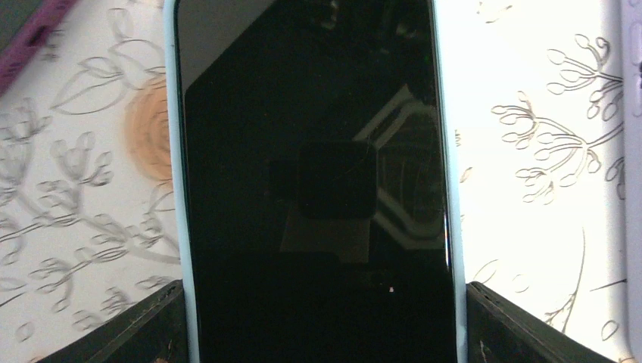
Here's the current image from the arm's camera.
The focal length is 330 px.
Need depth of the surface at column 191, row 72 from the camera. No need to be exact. Depth: 9 cm.
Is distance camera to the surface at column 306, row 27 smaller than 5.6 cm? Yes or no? No
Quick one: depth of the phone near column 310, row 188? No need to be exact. 9 cm from the camera.
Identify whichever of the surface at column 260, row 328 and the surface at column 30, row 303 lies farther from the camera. The surface at column 30, row 303 lies farther out.
